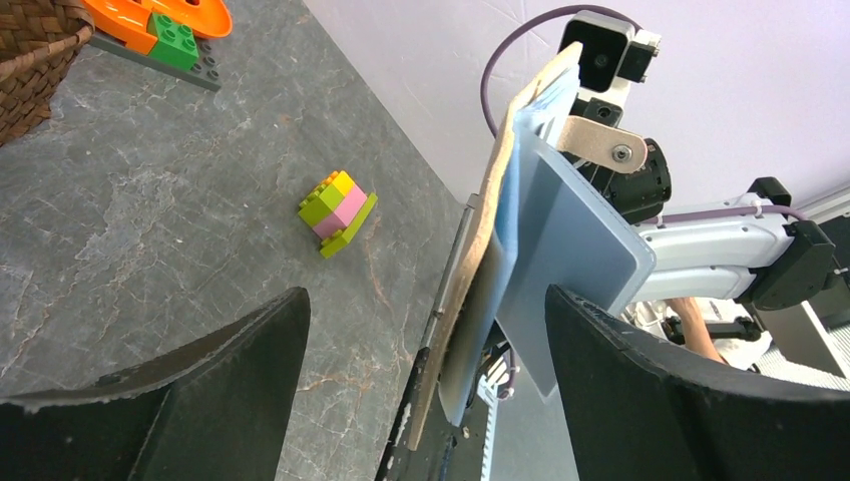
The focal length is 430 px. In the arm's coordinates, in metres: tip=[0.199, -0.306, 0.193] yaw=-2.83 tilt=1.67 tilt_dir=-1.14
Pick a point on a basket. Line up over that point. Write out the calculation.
Basket: at (45, 25)
Going straight down, the gripper lands at: (173, 449)
Offset right in the picture: about -0.172 m
Offset up in the picture: about 0.150 m
Picture right, in the arm's axes = (cos(yaw), sin(yaw)) = (cos(-2.83), sin(-2.83)) = (-0.952, -0.307)
Picture up, in the arm's axes = (-sin(yaw), cos(yaw)) = (0.307, -0.952)
Move = offset right * picture right + offset up * picture up = -0.172 * (-0.952, -0.307) + 0.150 * (0.307, -0.952) = (0.210, -0.090) m
Goal = tip + move = (0.199, -0.306) + (0.210, -0.090) = (0.409, -0.396) m
Length of the move = sqrt(0.210^2 + (-0.090)^2) = 0.228 m
Lined up already (within 0.02 m)? 0.228 >= 0.02, so no
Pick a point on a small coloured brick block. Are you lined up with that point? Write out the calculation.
Small coloured brick block: at (338, 220)
Going straight down, the gripper lands at: (173, 449)
Offset right in the picture: about 0.046 m
Offset up in the picture: about 0.213 m
Picture right, in the arm's axes = (cos(yaw), sin(yaw)) = (cos(-2.83), sin(-2.83)) = (-0.952, -0.307)
Picture up, in the arm's axes = (-sin(yaw), cos(yaw)) = (0.307, -0.952)
Move = offset right * picture right + offset up * picture up = 0.046 * (-0.952, -0.307) + 0.213 * (0.307, -0.952) = (0.022, -0.217) m
Goal = tip + move = (0.199, -0.306) + (0.022, -0.217) = (0.221, -0.523) m
Length of the move = sqrt(0.022^2 + (-0.217)^2) = 0.218 m
Lined up (within 0.02 m)? 0.218 >= 0.02, so no
